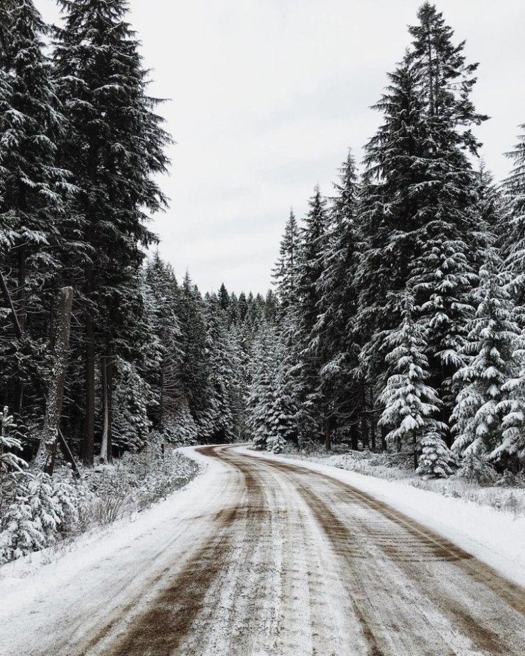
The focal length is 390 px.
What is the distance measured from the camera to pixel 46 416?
9414 mm

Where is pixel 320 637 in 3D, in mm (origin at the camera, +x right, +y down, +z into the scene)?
(428, 2279, 2848)

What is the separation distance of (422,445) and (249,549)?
10136mm

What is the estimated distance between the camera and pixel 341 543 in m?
5.31

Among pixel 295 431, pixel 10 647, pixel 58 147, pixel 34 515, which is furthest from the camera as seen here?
pixel 295 431

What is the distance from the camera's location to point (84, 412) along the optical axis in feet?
58.7

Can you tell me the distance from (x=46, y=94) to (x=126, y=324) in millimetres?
8539

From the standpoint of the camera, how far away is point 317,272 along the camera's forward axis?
27.1 meters

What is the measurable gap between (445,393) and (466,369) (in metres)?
4.21

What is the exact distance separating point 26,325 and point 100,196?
226 inches

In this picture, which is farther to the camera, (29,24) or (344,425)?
(344,425)

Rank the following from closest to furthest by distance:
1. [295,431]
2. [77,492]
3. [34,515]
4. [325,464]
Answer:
1. [34,515]
2. [77,492]
3. [325,464]
4. [295,431]

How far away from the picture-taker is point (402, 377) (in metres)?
14.1

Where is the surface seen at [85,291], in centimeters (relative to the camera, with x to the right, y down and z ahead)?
(-706, -145, 1544)

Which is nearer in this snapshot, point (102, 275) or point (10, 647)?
point (10, 647)

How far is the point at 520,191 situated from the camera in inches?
727

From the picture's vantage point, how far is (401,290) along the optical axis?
55.7 ft

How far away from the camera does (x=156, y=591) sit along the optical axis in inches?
146

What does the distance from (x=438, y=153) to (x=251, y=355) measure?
6094 centimetres

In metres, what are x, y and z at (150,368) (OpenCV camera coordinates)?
(-9.81, 3.54, 33.91)

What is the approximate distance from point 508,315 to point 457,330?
10.3ft

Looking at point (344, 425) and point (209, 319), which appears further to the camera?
point (209, 319)

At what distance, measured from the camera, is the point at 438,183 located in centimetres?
1627
